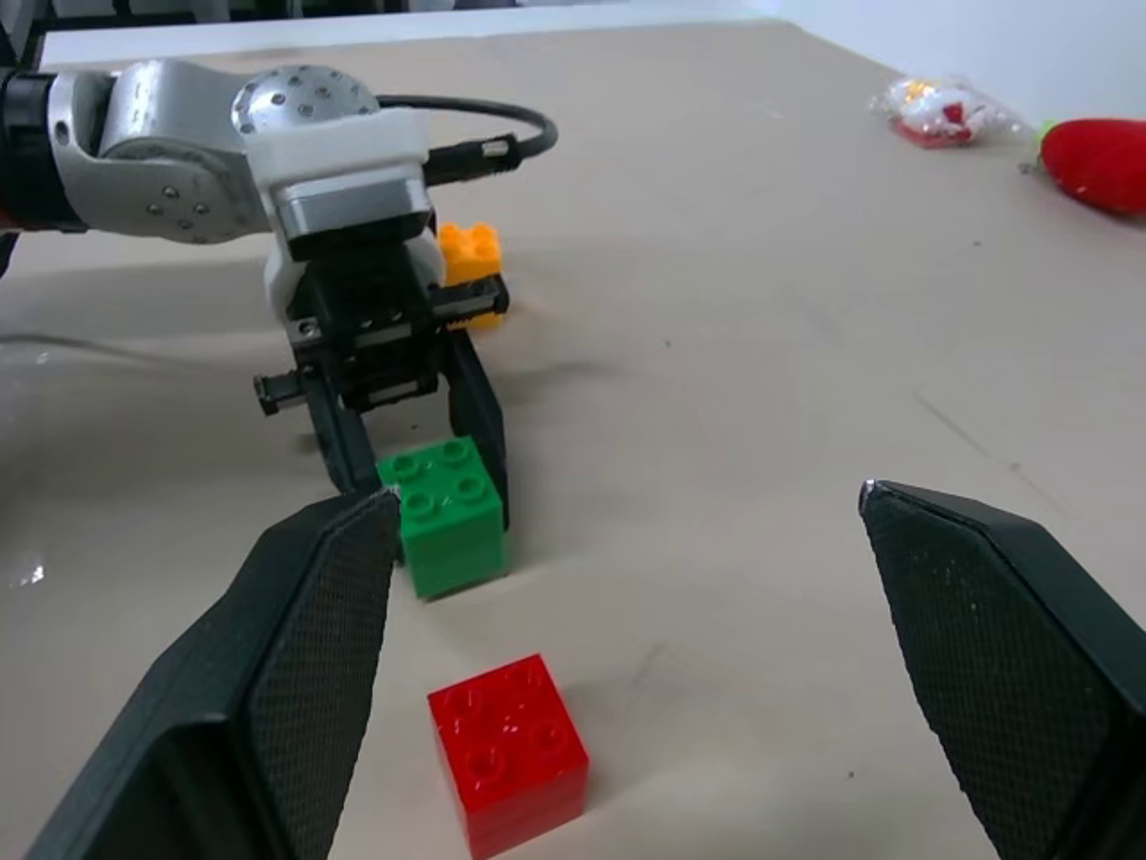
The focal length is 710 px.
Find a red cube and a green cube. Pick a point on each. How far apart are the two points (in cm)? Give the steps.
Red cube: pixel (511, 748), depth ≈ 15.7 cm
Green cube: pixel (452, 502), depth ≈ 21.1 cm
Offset in the image plane ≈ 5.4 cm
Depth offset = 21.1 - 15.7 = 5.4 cm
Straight-line distance = √(offset in the image plane² + depth offset²) = √(5.4² + 5.4²) = 7.6 cm
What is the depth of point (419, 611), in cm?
22.5
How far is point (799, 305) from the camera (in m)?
0.374
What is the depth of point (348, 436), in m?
0.230
